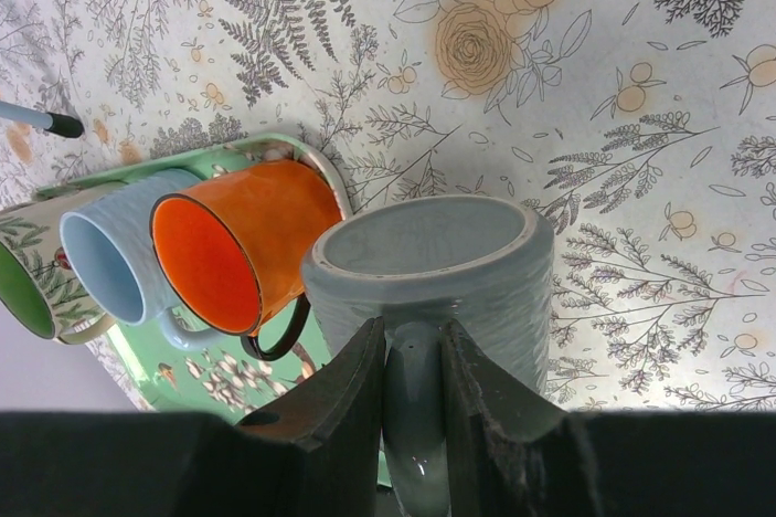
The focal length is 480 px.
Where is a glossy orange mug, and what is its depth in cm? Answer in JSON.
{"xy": [237, 227], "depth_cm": 24.5}
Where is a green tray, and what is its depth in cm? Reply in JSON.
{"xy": [185, 380], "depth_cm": 56.3}
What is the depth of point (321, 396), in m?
0.086
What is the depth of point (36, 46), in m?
0.408
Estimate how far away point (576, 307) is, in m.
0.266
